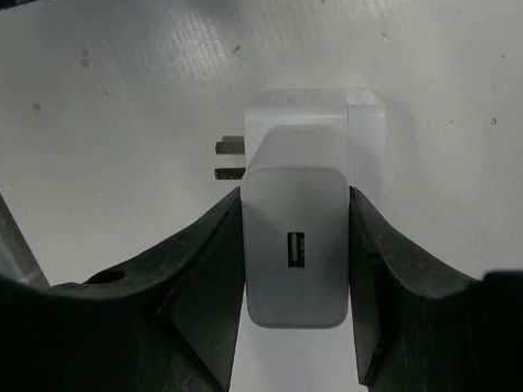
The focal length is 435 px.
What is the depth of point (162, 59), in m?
0.231
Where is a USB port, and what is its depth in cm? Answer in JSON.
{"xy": [295, 249], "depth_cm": 13.2}
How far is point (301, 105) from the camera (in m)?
0.184
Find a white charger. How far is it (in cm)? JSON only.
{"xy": [293, 223], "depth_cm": 13.1}
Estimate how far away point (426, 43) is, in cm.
22.4
